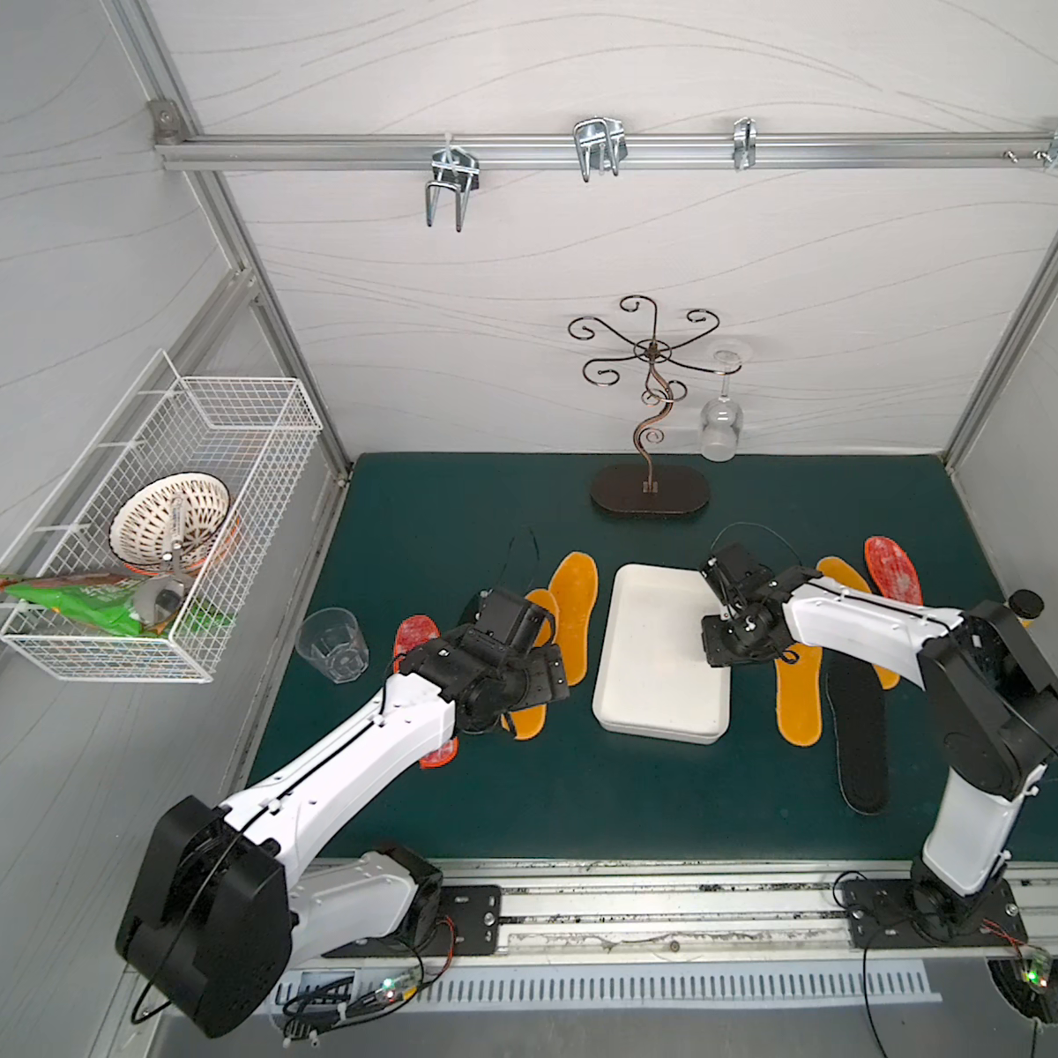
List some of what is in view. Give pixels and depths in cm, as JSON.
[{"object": "green plastic item", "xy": [100, 600], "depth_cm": 56.6}, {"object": "white plastic strainer", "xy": [138, 533], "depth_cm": 66.6}, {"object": "hanging wine glass", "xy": [722, 419], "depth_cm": 99.0}, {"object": "brown metal glass rack", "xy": [618, 490], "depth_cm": 118.3}, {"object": "clear plastic cup", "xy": [310, 631], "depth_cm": 94.5}, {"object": "white wire basket", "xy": [146, 557], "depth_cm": 65.6}]
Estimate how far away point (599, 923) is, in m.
0.765
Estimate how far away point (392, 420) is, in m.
1.195
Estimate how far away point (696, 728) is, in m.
0.896
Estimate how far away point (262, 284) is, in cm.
96.4
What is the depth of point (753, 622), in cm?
70.5
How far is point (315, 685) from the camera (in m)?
0.937
